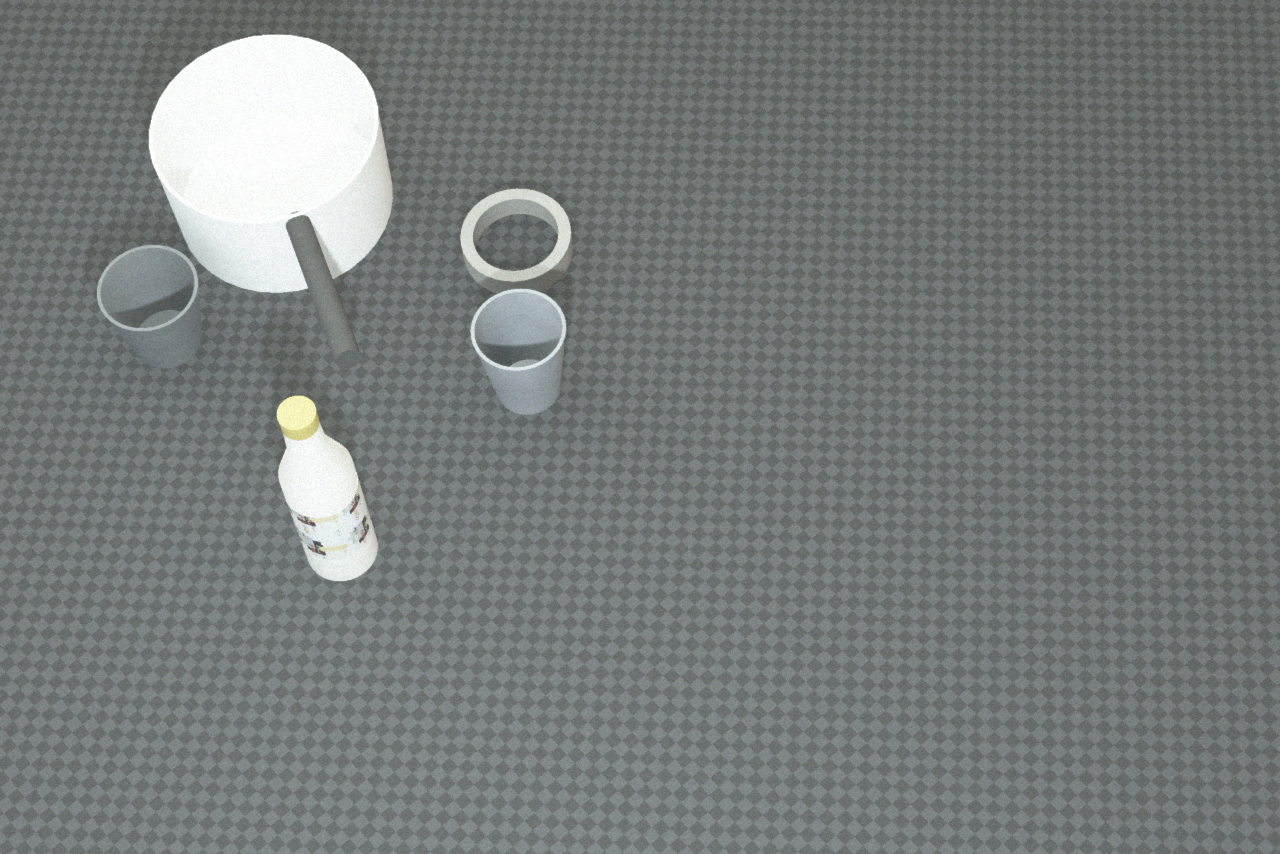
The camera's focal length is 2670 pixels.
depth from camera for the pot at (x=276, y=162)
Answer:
2.43 m
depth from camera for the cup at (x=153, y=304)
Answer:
2.35 m
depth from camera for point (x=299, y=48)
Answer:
2.37 m
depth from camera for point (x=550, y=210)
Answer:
2.37 m
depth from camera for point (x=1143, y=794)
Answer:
2.10 m
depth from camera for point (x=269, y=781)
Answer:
2.14 m
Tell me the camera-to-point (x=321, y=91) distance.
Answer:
2.42 m
